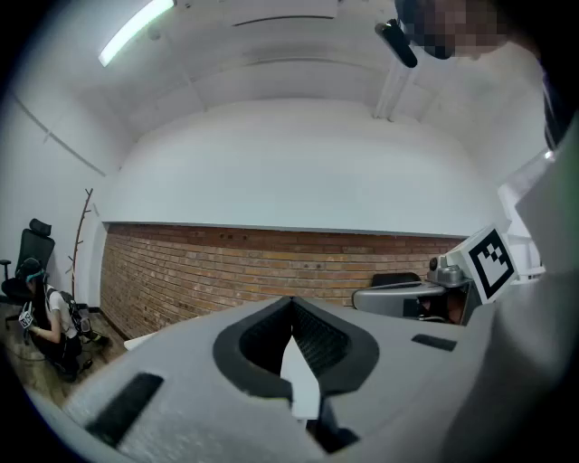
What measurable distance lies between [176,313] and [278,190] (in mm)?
1262

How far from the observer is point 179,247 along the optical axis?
0.978m

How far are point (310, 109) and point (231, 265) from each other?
168.1cm

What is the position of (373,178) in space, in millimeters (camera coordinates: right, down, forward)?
(613, -380, 879)

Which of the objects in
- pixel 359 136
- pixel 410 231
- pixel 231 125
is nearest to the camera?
pixel 410 231

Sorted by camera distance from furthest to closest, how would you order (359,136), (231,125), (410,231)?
1. (231,125)
2. (359,136)
3. (410,231)

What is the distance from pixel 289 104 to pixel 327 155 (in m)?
0.948

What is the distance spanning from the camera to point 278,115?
45.76 inches

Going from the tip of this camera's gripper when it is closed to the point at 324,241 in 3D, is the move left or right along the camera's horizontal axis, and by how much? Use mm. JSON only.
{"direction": "right", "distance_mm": 231}

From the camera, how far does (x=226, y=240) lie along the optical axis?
3.181 feet

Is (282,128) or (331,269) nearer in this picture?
(331,269)

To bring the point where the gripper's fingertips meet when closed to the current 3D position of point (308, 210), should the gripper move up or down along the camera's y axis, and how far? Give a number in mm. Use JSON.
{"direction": "up", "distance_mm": 178}

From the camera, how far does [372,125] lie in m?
1.063

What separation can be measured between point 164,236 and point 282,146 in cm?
135.0

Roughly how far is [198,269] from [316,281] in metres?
0.877

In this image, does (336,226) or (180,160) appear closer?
(336,226)

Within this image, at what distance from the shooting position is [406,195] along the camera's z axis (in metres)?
0.831

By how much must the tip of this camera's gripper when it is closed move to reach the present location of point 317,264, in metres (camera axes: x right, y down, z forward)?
(0.174, 0.176, 0.773)

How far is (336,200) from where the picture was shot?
848 mm

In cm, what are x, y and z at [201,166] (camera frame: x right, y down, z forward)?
(-78.2, -56.1, 102.2)

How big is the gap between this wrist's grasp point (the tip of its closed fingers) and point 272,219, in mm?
749

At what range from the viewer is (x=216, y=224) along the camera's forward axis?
0.875 m

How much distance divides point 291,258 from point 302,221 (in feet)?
0.871

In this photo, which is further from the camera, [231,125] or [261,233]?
[231,125]

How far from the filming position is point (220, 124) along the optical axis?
120.3cm

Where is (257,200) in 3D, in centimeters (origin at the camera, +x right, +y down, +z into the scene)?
(-21.5, -19.9, 88.3)

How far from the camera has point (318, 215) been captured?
0.828 m
